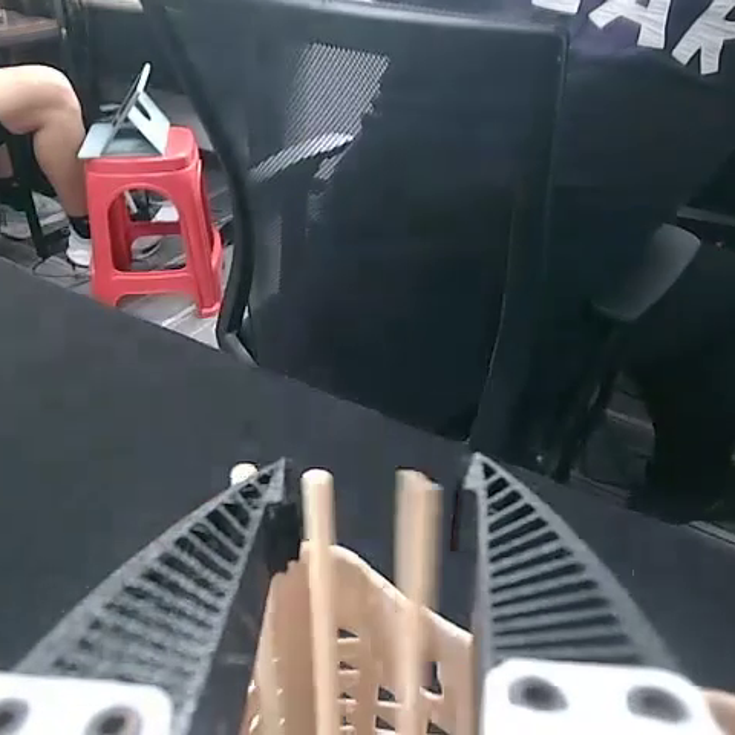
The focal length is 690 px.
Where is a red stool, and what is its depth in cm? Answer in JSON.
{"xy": [172, 175], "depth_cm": 148.2}
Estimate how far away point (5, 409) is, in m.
0.422
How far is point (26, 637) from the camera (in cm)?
30.7
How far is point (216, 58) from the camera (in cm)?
63.4
